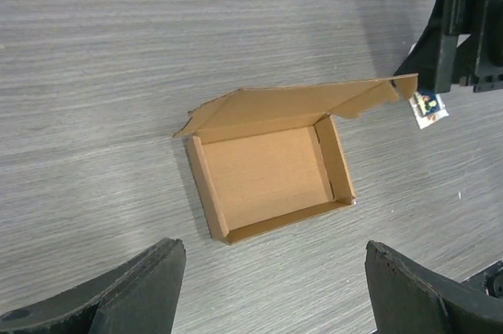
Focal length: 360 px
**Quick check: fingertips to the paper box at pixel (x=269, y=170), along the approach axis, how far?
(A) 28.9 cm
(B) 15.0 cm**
(B) 15.0 cm

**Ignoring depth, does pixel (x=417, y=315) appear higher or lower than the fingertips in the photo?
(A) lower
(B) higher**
(A) lower

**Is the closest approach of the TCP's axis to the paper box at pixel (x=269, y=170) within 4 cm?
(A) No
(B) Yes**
(A) No

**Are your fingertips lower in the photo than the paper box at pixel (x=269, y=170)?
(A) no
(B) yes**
(B) yes

